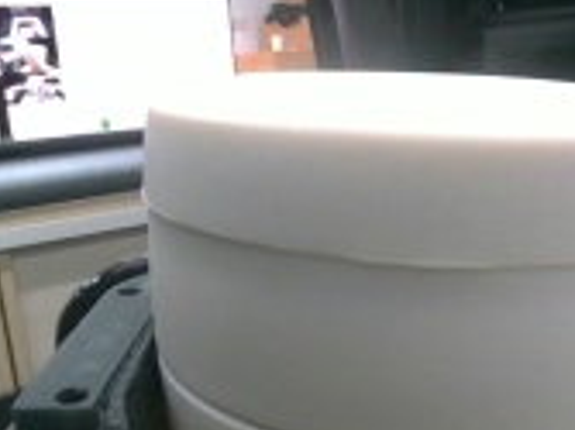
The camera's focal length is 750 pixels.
Question: How far is the jar near (432, 311) from me, looking through this camera?
Answer: 6.3 centimetres

Question: Compute the depth of point (266, 142) in camera coordinates.
Answer: 6.4 centimetres

Question: Estimate the camera's range to point (452, 163).
Answer: 6.0 centimetres

Question: How far from the camera would you say point (507, 190) is?
Answer: 6.1 centimetres

Question: nearer the camera? point (332, 8) or point (456, 177)
Answer: Point (456, 177)

Question: What's the distance from my viewpoint to point (387, 294)?
Answer: 6.3 centimetres

Question: Range to point (208, 417)?
Answer: 7.5 centimetres

